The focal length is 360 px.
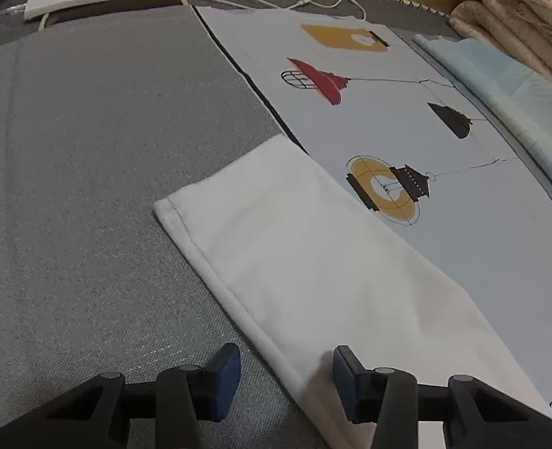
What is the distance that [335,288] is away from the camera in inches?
7.48

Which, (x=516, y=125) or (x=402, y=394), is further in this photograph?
(x=516, y=125)

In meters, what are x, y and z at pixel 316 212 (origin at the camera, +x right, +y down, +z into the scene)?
(0.024, -0.008, 0.219)

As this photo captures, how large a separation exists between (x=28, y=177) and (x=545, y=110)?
0.700 meters

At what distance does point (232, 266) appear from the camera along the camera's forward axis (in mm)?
183

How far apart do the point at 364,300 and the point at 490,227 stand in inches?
6.46

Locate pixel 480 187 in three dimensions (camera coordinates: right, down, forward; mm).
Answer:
(194, -40, 304)

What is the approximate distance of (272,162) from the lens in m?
0.236

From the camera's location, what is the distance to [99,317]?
5.88 inches

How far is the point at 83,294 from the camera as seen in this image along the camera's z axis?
0.504 ft

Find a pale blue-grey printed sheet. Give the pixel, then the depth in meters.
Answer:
[401,103], 0.349 meters

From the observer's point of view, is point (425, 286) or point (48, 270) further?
point (425, 286)

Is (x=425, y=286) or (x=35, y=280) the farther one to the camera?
(x=425, y=286)

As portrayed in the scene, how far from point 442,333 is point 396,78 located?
12.34 inches

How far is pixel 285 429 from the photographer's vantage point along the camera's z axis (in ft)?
0.468

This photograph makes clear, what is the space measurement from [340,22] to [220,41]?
227 mm

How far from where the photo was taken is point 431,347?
182mm

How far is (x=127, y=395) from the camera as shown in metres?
0.085
